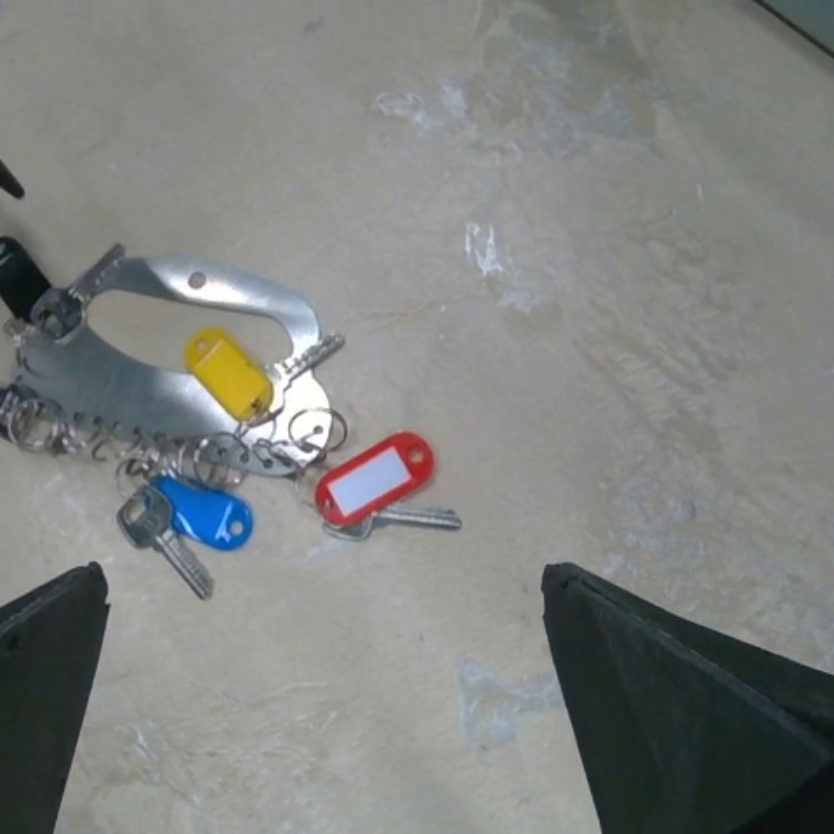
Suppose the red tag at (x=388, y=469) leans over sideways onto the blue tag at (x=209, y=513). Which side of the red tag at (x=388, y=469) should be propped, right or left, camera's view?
left
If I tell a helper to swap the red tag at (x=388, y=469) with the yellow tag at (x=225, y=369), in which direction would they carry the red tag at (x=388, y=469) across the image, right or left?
left
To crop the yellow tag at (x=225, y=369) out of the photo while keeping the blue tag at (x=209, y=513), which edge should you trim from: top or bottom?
top
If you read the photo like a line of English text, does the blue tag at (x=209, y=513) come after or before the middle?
before
